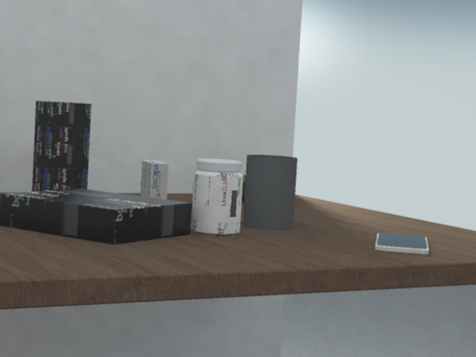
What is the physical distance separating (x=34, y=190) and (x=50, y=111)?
0.445 ft

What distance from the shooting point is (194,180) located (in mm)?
1454

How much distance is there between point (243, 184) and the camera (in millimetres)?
1899

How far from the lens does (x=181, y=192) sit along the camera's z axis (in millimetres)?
2089

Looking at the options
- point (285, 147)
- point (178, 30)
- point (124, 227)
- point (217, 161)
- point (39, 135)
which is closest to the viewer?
point (124, 227)

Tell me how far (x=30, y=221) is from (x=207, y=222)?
0.792ft

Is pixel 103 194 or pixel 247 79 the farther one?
pixel 247 79

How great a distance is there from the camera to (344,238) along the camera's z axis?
1.511m

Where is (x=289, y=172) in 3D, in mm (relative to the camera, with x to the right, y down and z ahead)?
(78, -10, 1557)

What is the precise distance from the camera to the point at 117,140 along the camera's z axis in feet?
6.591

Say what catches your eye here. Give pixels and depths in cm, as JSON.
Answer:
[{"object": "box", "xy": [95, 215], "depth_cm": 132.8}, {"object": "mug", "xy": [270, 192], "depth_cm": 154.9}]

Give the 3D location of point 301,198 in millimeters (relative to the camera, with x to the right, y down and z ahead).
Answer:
(130, 40, 2101)

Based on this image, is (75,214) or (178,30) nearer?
(75,214)

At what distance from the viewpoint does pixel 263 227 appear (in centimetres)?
155.4

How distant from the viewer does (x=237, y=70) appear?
83.71 inches

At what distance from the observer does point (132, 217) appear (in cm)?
133.7

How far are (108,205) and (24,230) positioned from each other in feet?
0.445

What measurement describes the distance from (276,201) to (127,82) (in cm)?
57.6
